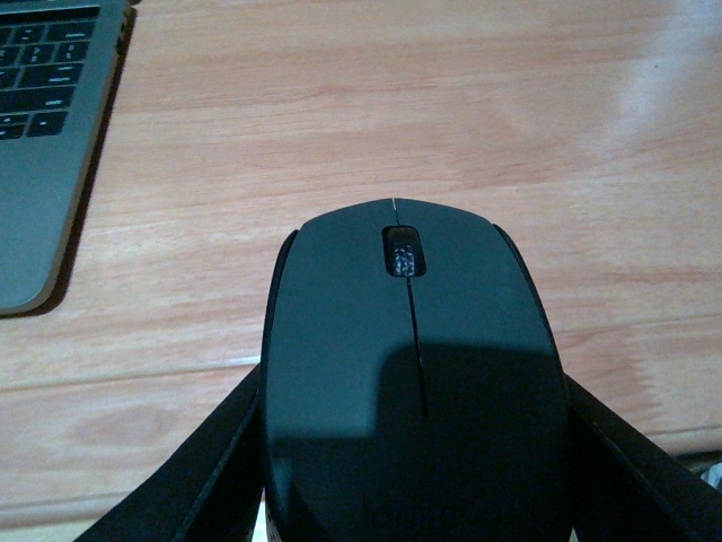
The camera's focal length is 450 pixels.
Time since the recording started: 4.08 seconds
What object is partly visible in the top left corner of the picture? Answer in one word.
Laptop

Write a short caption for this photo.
A gripper holds a dark computer mouse above a wooden surface with part of a laptop nearby.

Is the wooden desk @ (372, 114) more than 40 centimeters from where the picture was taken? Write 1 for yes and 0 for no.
0

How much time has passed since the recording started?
4.08 seconds have passed since the recording started.

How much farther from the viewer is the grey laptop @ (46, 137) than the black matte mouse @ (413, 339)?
11.8 centimeters

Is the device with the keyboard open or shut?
Open

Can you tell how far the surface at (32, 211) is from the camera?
18.0 centimeters

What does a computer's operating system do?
It manages the computer's hardware and lets other programs run on it.

